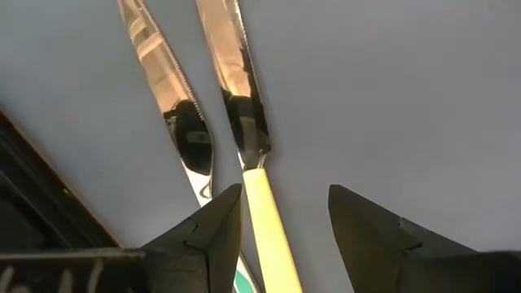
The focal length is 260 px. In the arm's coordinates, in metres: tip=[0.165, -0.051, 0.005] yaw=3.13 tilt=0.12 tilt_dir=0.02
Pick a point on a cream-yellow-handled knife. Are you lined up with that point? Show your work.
Cream-yellow-handled knife: at (243, 155)
Where the gripper would land: (288, 177)
Gap right in the picture ~ -0.019 m
Gap up in the picture ~ 0.014 m
Picture right, in the arm's axes = (cos(yaw), sin(yaw)) = (cos(3.13), sin(3.13)) = (-1.000, 0.012)
Picture up, in the arm's axes = (-sin(yaw), cos(yaw)) = (-0.012, -1.000)
Move = gap right * picture right + gap up * picture up = -0.019 * (-1.000, 0.012) + 0.014 * (-0.012, -1.000) = (0.019, -0.014) m
Target = tip + move = (0.165, -0.051) + (0.019, -0.014) = (0.184, -0.065) m
Length of the move = sqrt(0.019**2 + (-0.014)**2) = 0.024 m
Lined up (within 0.02 m)? 0.024 >= 0.02, so no
